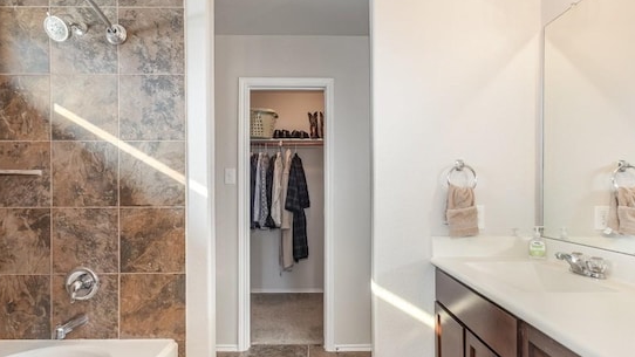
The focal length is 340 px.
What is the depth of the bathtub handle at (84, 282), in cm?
165.7
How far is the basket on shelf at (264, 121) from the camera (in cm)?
320.3
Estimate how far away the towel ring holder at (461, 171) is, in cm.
170.2
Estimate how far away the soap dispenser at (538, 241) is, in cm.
164.4
